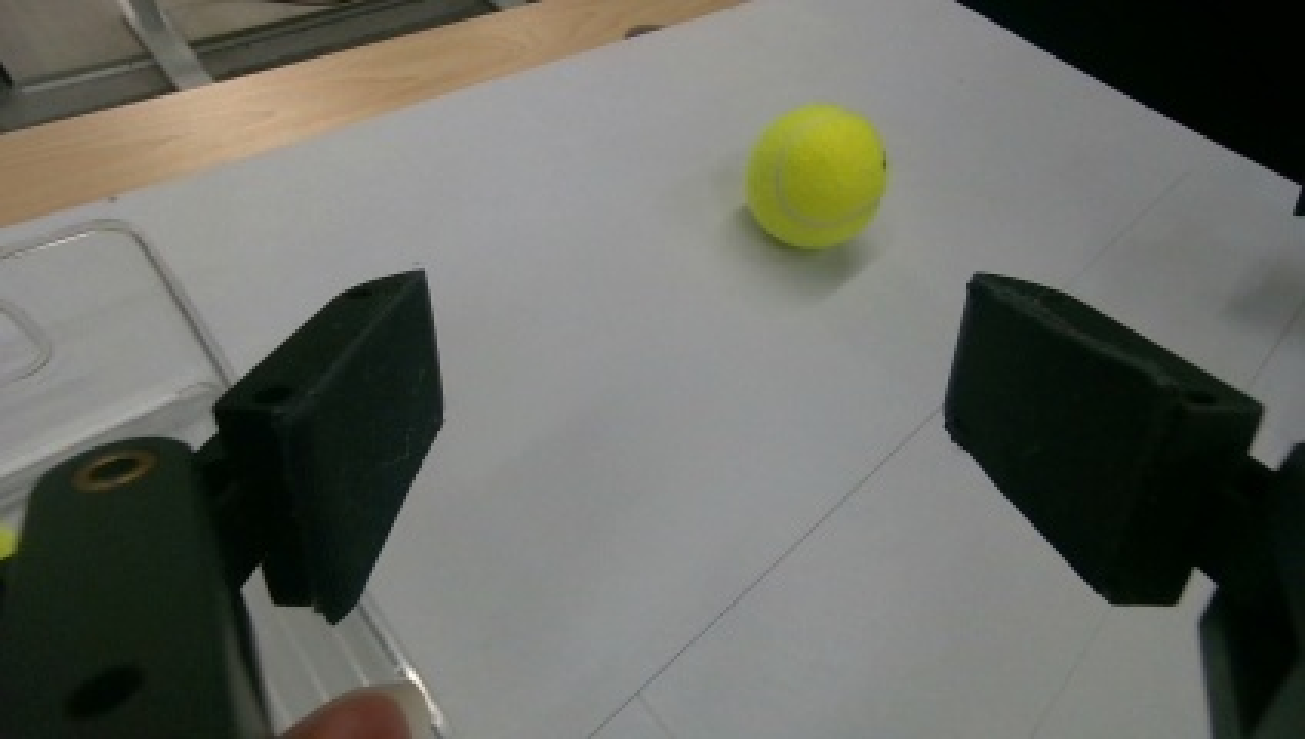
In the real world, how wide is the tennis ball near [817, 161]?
About 6.0 centimetres

